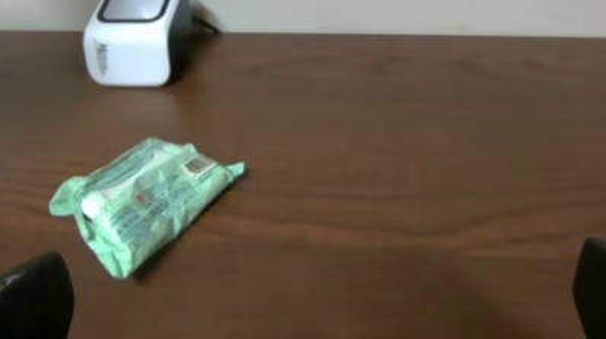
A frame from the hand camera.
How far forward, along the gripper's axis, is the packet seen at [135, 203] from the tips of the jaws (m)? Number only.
0.181
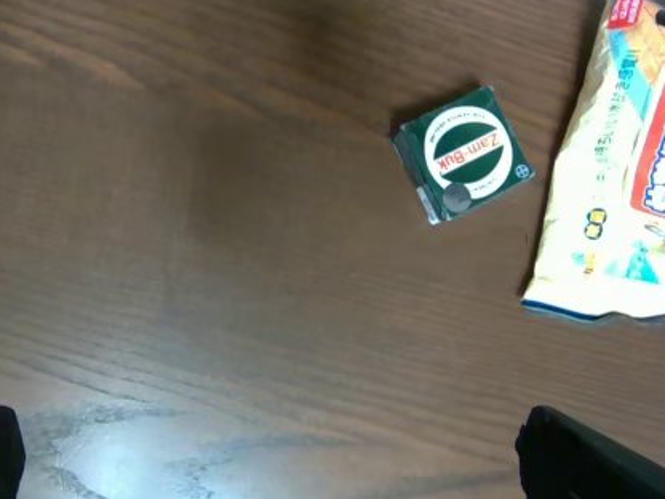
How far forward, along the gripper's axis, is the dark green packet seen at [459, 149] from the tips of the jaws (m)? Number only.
0.228
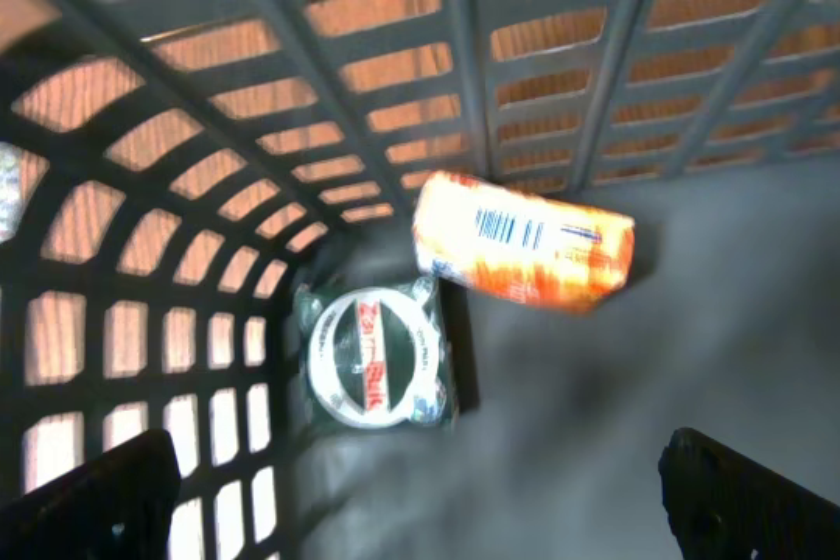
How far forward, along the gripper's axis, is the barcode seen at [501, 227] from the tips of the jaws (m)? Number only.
0.094
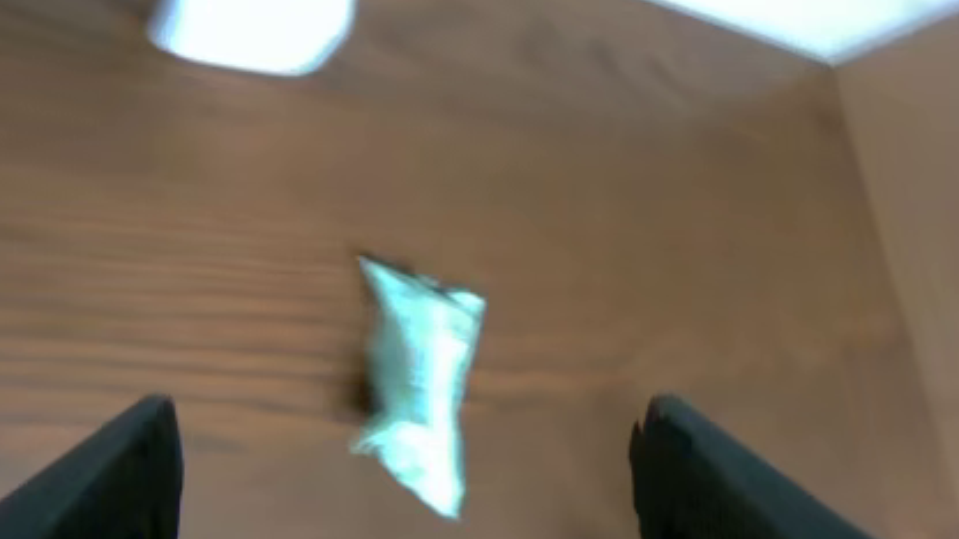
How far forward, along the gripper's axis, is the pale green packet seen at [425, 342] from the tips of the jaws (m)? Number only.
0.258
